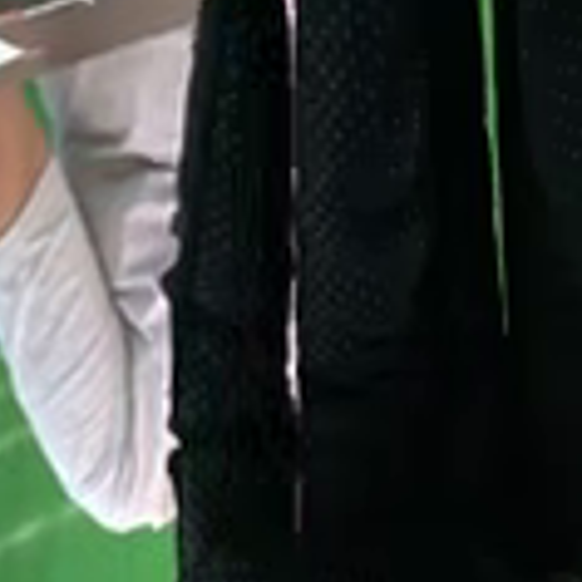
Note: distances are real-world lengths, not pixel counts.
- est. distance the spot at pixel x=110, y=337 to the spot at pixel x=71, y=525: 71.9 cm
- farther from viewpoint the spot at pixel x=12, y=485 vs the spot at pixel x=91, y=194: The spot at pixel x=12, y=485
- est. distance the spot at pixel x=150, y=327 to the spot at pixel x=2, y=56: 41.4 cm
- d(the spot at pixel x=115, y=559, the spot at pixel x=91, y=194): 79.1 cm
